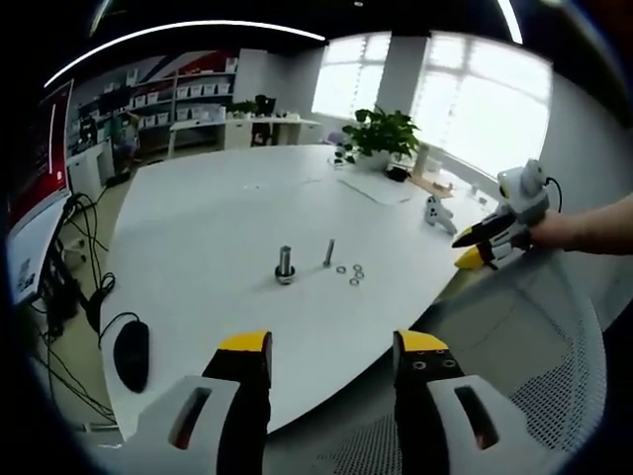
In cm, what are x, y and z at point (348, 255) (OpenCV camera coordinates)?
(3.8, 3.2, 44.7)

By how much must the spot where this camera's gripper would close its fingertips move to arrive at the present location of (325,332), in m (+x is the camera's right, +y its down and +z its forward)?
(-0.005, 0.086, 0.168)

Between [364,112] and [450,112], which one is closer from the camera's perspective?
[364,112]

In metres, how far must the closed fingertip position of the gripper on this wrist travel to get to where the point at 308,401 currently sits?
0.170

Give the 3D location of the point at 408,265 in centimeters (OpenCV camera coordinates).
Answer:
(18.0, 5.8, 45.8)

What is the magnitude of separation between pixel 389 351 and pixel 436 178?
137.2cm

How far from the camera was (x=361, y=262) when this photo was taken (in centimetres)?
43.6

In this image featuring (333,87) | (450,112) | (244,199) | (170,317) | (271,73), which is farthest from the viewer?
(271,73)

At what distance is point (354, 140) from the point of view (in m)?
0.977

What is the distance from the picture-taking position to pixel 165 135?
3352mm

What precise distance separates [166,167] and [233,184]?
469 mm

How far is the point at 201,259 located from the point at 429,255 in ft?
1.762

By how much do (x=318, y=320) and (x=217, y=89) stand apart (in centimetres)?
583.1

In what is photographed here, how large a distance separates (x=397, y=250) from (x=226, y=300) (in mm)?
393

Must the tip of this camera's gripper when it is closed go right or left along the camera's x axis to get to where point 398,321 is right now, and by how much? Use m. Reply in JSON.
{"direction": "right", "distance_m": 0.118}

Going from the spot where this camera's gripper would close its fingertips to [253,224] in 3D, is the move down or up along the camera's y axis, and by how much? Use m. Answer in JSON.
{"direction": "up", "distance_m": 0.090}

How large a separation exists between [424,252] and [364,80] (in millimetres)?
3548

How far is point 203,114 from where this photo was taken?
96.30 inches

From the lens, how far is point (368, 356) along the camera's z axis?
0.877 feet

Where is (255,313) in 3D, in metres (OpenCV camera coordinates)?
(-0.116, 0.111, 0.293)

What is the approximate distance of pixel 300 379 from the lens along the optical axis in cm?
22.5

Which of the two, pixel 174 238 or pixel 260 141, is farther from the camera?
pixel 260 141

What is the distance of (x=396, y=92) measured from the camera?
2.310 metres

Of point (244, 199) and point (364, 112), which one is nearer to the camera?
point (244, 199)

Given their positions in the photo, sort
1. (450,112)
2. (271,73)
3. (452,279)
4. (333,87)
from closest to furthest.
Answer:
(452,279), (450,112), (333,87), (271,73)

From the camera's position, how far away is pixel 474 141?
71.79 inches

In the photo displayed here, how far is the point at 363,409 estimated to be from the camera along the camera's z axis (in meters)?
0.207
